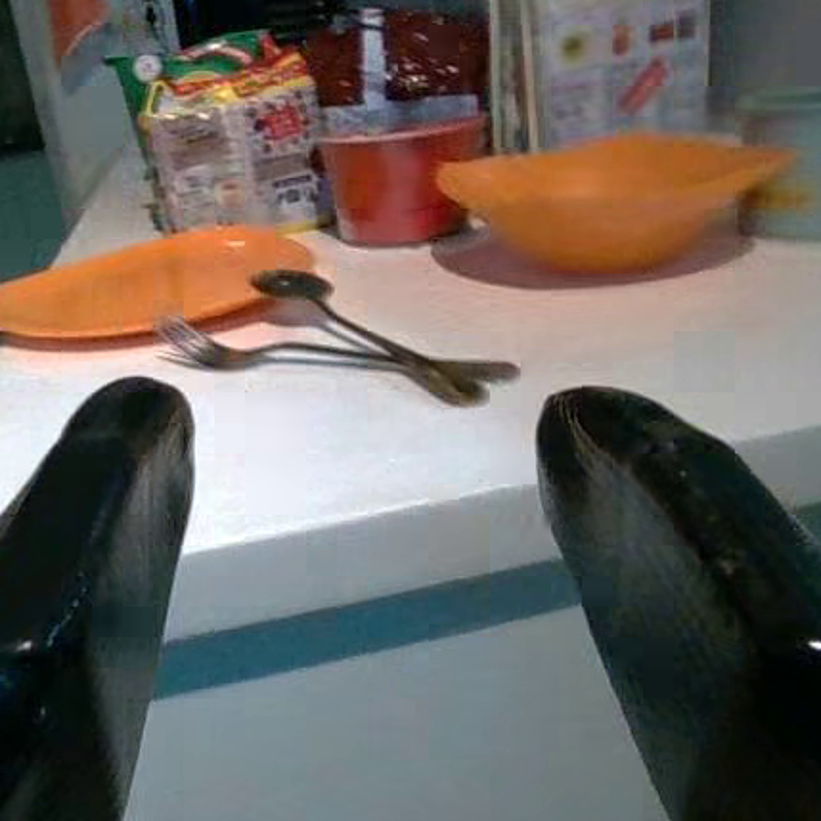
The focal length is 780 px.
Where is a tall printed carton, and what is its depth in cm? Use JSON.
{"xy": [611, 22], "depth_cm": 52.3}
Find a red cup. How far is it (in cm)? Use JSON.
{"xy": [400, 182], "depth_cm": 52.5}
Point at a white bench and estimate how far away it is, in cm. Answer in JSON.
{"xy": [768, 408], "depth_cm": 27.9}
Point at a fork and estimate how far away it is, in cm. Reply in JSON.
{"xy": [266, 353], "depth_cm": 38.6}
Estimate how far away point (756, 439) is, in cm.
26.3
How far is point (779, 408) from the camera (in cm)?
27.8
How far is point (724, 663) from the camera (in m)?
0.063
